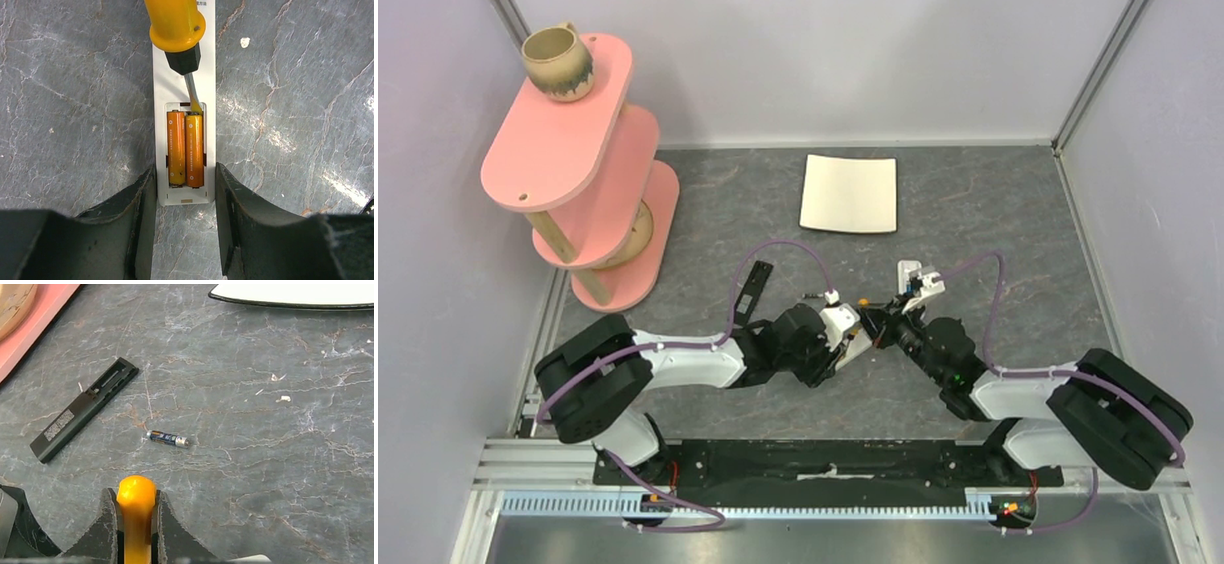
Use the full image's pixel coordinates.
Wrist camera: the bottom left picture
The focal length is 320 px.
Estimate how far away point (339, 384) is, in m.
0.24
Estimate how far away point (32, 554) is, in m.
0.19
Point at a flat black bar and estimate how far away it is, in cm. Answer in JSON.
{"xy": [84, 411], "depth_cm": 35.2}
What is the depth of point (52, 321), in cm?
53.4
